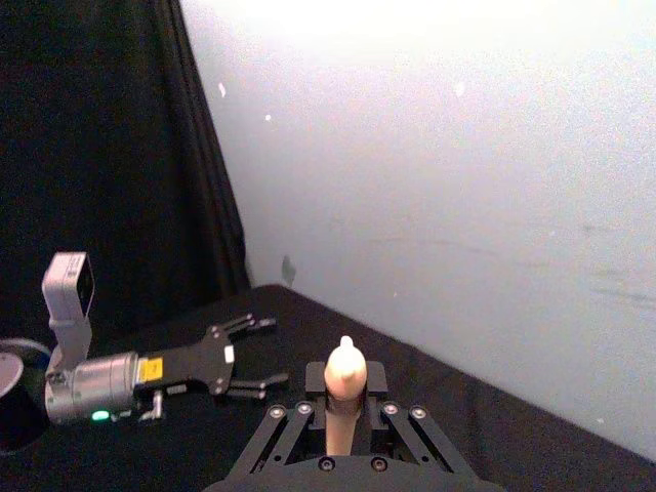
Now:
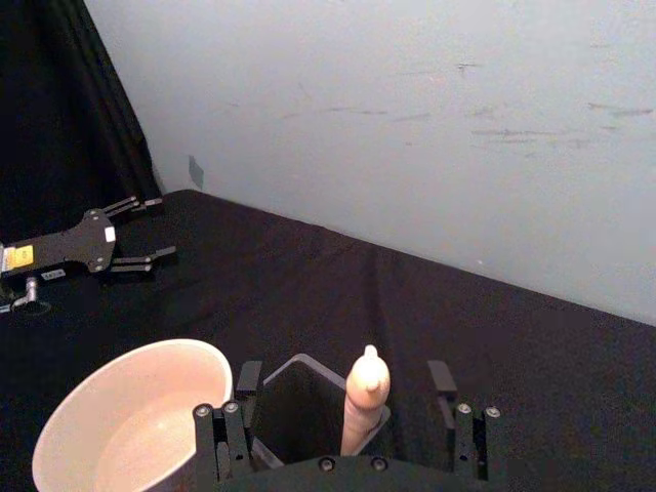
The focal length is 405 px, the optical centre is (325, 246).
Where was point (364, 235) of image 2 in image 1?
[461, 364]
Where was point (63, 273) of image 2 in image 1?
[184, 388]
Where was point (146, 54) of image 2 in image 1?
[259, 166]
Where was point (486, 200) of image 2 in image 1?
[610, 358]
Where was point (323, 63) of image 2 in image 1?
[435, 200]
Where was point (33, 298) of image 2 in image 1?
[159, 414]
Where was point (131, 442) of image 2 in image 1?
out of view
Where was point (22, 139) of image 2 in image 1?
[142, 230]
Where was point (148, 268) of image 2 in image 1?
[262, 394]
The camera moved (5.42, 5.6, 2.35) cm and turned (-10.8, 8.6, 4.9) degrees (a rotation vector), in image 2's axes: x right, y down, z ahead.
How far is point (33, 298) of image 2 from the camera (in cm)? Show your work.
In image 1: (159, 414)
Lens distortion: small
With the camera's turn undone = (159, 414) rotated by (10.8, -8.6, -4.9) degrees = (109, 355)
Disparity in x = 109 - 33 = 76 px
Pixels from centre = 109 - 325 = -216 px
Depth = (focal length * move right - pixels from centre * move ahead) / disparity = (405 * 5.42 - (-216) * 2.35) / 76 = (2195.1 - (-507.6)) / 76 = 2702.7 / 76 = 35.6 cm
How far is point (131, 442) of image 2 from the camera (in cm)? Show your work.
In image 1: out of view, so can't triangulate
Depth: about 31.0 cm
